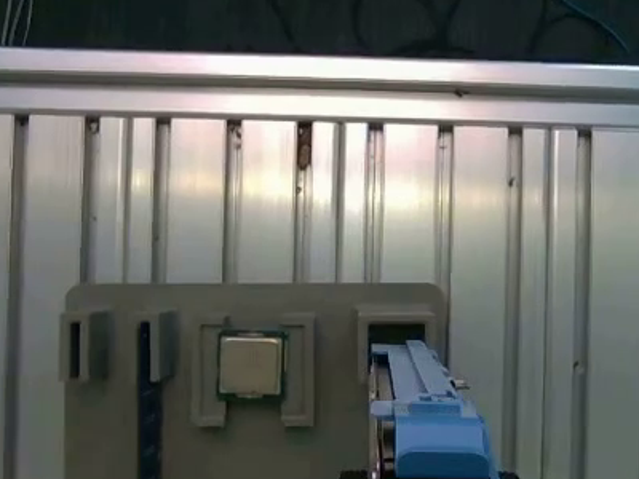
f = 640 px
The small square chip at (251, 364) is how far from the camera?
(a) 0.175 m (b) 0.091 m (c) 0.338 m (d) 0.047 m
(c)
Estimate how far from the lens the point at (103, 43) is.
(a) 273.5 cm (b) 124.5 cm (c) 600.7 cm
(b)
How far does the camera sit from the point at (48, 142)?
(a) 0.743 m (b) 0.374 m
(b)
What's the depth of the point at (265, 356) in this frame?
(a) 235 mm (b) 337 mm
(b)
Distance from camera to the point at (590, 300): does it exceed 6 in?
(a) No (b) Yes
(b)
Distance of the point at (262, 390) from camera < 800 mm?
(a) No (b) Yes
(b)
